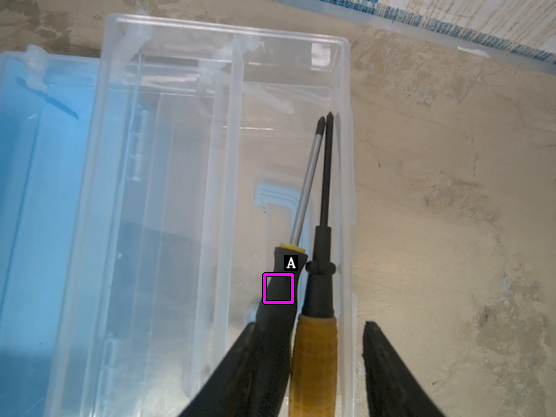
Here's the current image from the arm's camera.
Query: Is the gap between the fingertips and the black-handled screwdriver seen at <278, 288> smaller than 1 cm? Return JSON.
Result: {"value": false}
